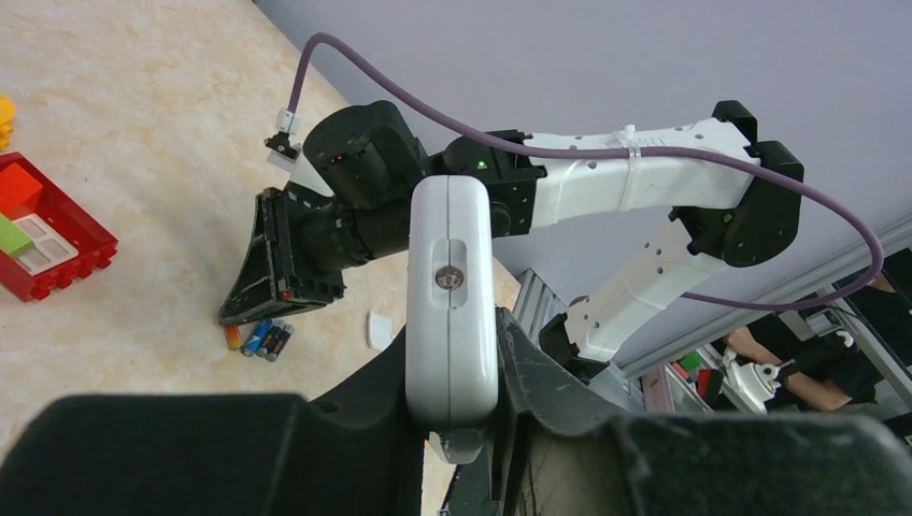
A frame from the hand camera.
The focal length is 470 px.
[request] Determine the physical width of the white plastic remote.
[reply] ~16mm
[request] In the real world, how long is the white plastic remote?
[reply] ~50mm
